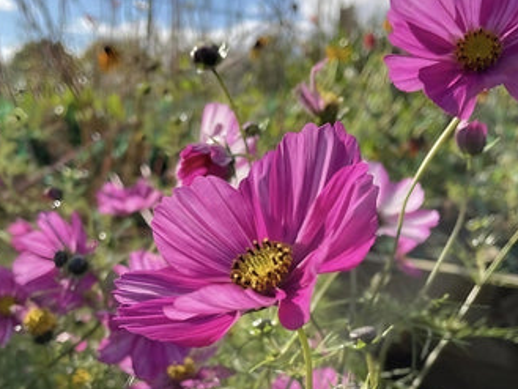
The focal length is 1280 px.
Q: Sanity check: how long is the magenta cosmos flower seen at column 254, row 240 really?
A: Around 7.5 cm, longest side.
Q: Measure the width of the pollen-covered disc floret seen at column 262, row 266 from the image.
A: About 1.7 cm across.
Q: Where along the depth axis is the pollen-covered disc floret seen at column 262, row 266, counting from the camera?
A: It's roughly 33.1 cm from the lens.
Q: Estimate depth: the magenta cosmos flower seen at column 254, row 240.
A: The depth is 34.3 cm.
